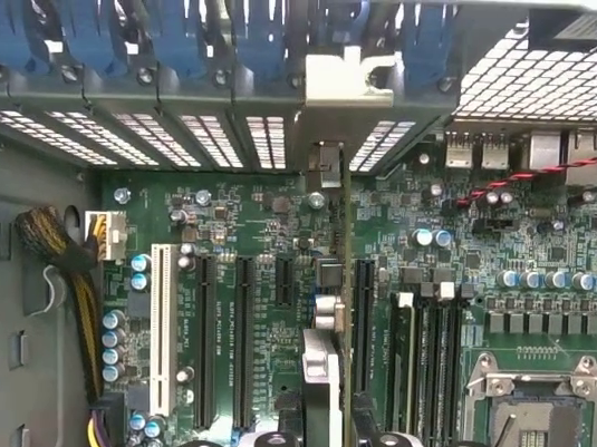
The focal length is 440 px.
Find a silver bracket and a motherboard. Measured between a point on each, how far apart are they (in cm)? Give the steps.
Silver bracket: pixel (336, 90), depth ≈ 11.7 cm
Motherboard: pixel (268, 223), depth ≈ 22.8 cm
Difference across the image ≈ 3.5 cm
Depth difference = 22.8 − 11.7 = 11.1 cm
Straight-line distance = √(difference across the image² + depth difference²) = √(3.5² + 11.1²) = 11.6 cm
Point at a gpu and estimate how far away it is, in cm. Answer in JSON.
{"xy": [321, 385], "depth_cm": 13.3}
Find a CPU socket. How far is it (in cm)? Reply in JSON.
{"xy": [529, 402], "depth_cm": 23.2}
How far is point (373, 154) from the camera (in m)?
0.180
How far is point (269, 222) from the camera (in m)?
0.228
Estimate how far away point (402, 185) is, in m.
0.229
